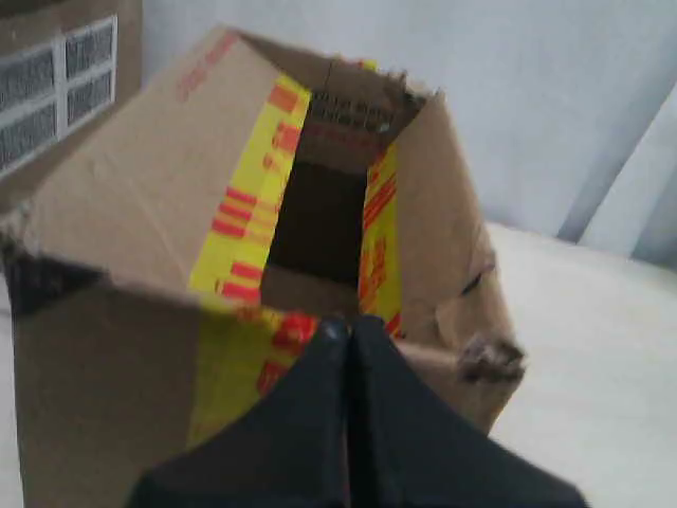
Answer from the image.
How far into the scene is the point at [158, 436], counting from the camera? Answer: 202 millimeters
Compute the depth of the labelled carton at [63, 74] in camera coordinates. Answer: 436 millimeters
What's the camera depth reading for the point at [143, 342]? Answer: 177 millimeters
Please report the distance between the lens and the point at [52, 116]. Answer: 440 millimeters
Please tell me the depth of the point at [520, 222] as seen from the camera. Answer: 739 millimeters
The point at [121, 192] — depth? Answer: 207 millimeters
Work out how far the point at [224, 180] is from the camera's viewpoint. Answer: 264 millimeters
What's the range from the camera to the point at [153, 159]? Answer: 234 millimeters
